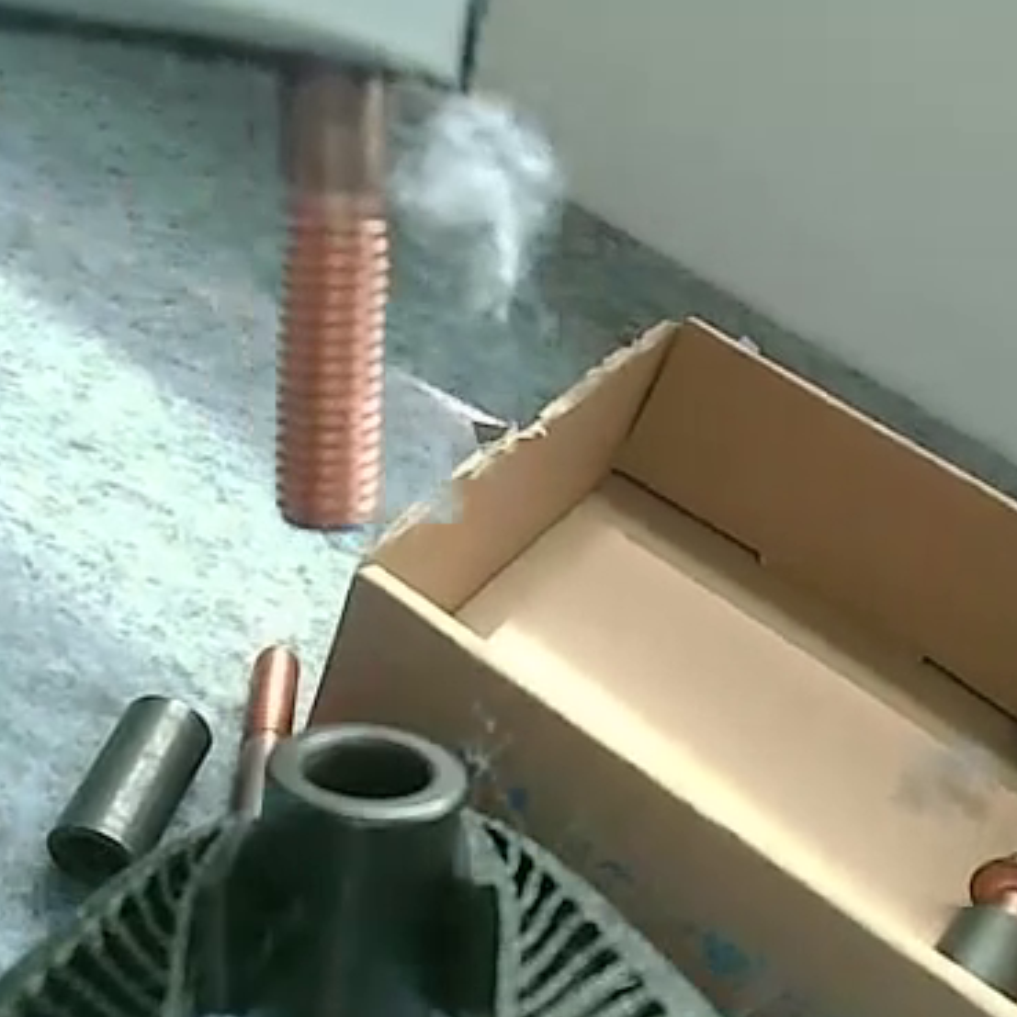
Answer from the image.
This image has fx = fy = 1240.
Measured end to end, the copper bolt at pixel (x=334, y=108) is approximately 4 cm.
